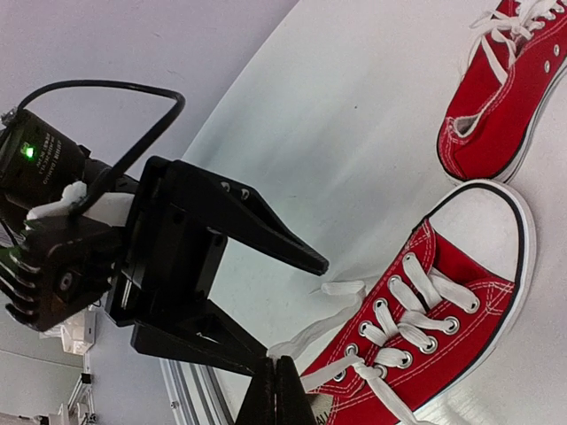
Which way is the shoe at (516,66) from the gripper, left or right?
Confirmed: right.
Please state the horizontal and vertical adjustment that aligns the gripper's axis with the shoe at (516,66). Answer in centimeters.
Move 14.5 cm to the right and 10.9 cm up.
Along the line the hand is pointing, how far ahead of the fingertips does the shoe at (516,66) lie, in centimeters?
The shoe at (516,66): 9.6 cm.
